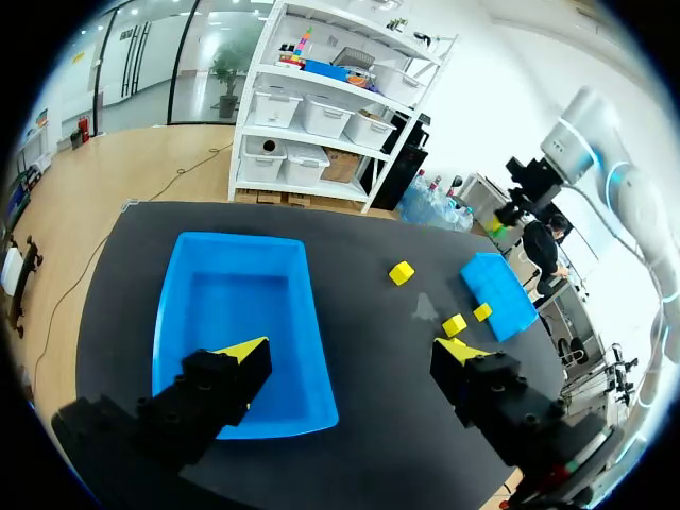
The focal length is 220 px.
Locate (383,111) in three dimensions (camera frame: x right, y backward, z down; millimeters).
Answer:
(281, -1609, -1284)

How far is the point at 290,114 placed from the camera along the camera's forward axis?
1.13m

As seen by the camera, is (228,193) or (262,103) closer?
(262,103)

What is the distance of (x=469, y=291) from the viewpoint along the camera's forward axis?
1.657 feet

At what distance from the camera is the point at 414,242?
1.784ft

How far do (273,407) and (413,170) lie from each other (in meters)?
1.97

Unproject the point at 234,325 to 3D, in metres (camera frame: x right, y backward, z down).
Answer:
(-0.147, -0.247, 0.083)

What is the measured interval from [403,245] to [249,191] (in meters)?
1.38

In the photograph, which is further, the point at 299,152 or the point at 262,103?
the point at 299,152

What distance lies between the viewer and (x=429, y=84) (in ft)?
3.62

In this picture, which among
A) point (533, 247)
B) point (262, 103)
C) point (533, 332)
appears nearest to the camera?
point (533, 332)

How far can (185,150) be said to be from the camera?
5.062 feet

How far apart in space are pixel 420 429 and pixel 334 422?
0.17 m

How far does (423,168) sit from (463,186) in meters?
0.76

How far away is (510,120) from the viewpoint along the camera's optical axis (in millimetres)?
1878

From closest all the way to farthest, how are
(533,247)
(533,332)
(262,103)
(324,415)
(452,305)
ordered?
(324,415), (452,305), (533,332), (262,103), (533,247)

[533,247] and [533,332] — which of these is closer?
[533,332]

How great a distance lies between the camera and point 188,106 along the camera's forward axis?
1.72m

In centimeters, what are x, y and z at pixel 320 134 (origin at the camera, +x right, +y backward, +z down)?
(-19.5, -128.6, -81.6)

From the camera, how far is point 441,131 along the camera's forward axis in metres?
1.94

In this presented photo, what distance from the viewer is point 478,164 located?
232.7 cm

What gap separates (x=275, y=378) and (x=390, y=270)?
0.969 ft

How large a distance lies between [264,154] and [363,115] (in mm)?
717
